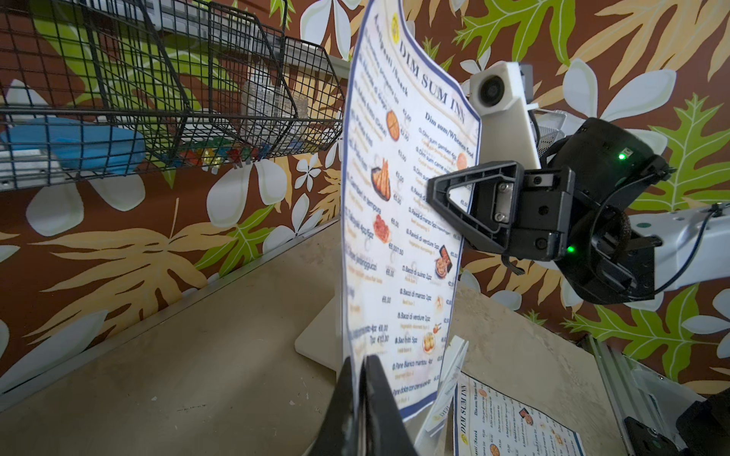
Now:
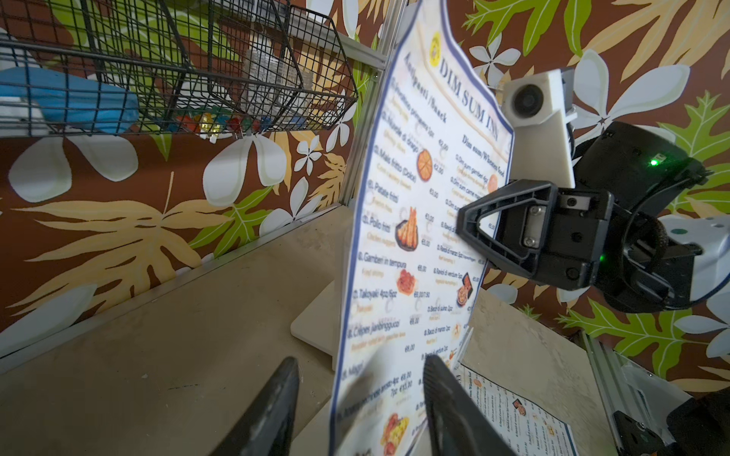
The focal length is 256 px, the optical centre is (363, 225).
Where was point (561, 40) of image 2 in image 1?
[549, 51]
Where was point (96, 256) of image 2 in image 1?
[107, 282]
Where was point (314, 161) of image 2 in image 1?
[314, 177]
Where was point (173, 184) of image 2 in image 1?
[178, 209]
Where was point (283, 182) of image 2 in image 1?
[284, 200]
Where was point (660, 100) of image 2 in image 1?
[649, 104]
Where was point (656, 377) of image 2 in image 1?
[667, 380]
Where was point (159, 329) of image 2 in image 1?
[167, 351]
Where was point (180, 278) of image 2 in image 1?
[187, 299]
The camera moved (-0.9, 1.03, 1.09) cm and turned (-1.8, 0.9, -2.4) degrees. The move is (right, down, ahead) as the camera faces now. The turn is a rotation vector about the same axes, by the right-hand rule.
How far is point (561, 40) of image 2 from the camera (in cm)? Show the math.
Match in image 1: (549, 51)
Lens distortion: small, but non-square pixels can throw off triangulation
Depth: about 50.2 cm
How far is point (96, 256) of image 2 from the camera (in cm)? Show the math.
Match in image 1: (107, 282)
Lens distortion: small
Corrected for the turn = (107, 282) rotated by (1.8, -0.9, 2.4) degrees = (98, 264)
Parallax in y = 264 - 256 = 8 px, too small to triangulate
Depth: about 33.2 cm
